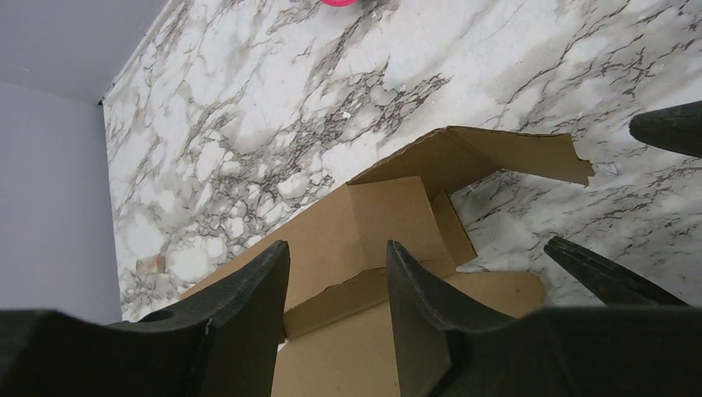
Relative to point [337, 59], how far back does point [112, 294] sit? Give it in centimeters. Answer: 25 cm.
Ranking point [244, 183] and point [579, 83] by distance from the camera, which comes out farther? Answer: Point [244, 183].
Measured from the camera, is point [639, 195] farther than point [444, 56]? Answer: Nope.
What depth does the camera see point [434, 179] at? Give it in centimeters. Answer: 21 cm.
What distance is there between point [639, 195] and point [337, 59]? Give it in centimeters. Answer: 24 cm.
